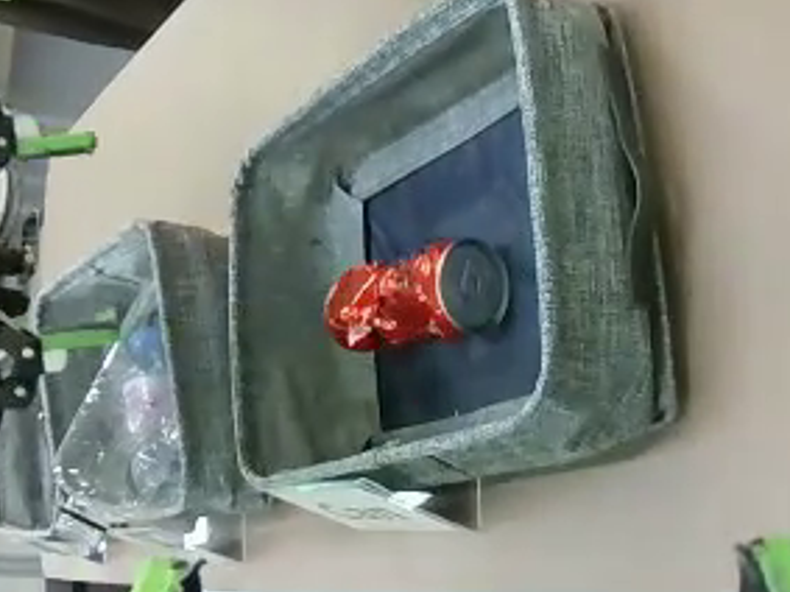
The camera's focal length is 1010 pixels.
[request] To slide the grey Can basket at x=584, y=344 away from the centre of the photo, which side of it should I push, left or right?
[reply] Left
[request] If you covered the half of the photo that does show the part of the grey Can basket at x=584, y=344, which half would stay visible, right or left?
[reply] Left
